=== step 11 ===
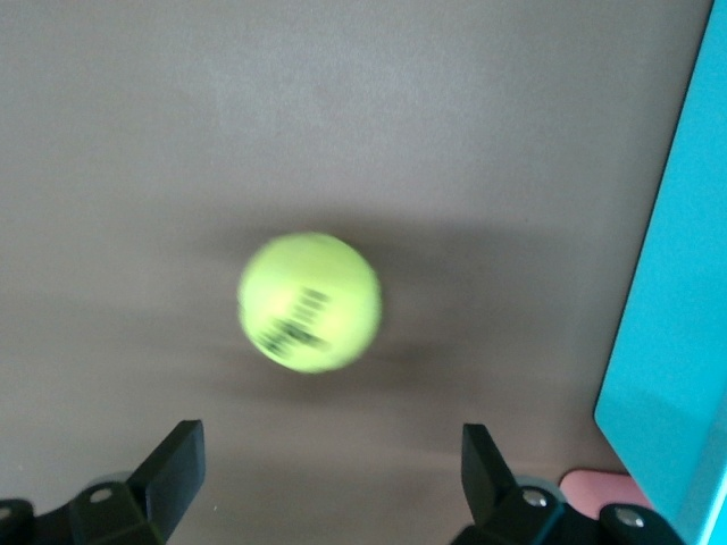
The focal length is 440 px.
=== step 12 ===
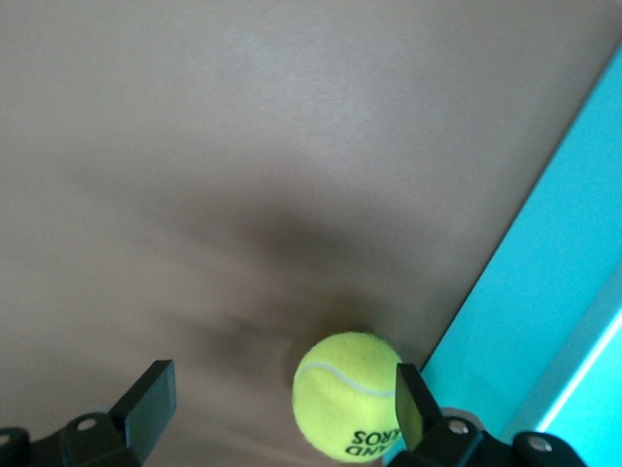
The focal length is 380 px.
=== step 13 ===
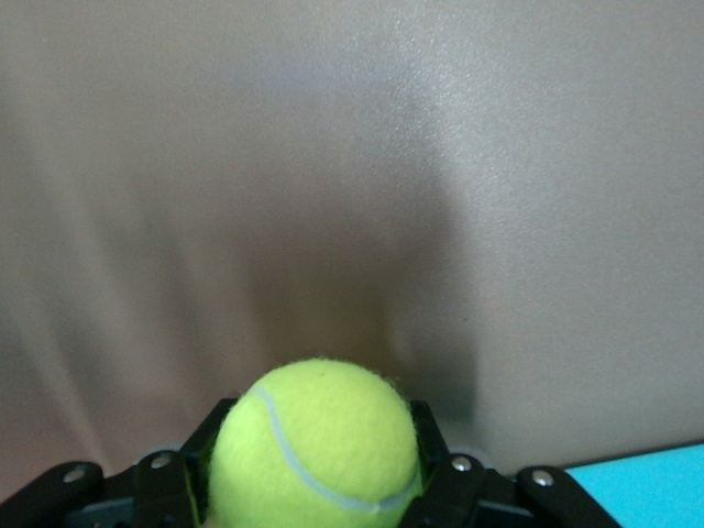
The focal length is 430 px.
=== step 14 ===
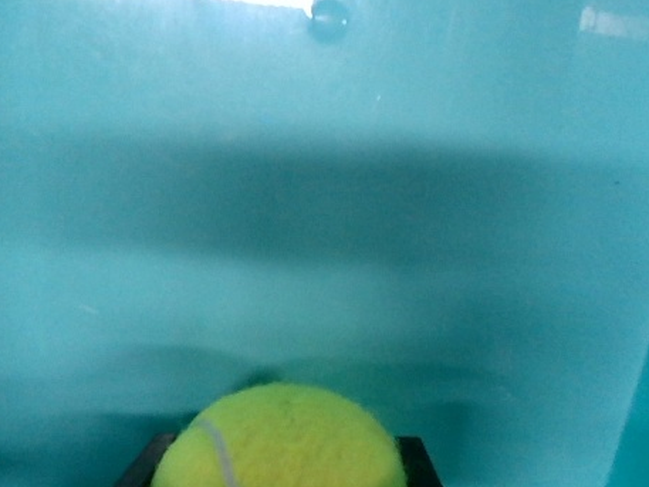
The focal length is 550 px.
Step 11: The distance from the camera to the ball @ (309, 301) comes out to 0.182 metres.
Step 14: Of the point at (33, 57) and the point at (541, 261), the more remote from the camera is the point at (541, 261).
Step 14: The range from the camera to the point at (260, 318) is 0.161 metres.
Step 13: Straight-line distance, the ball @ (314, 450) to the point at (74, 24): 0.150 metres.
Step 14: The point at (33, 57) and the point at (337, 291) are 0.100 metres apart.
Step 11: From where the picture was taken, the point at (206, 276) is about 0.251 metres away.
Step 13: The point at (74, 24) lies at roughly 0.134 metres from the camera.
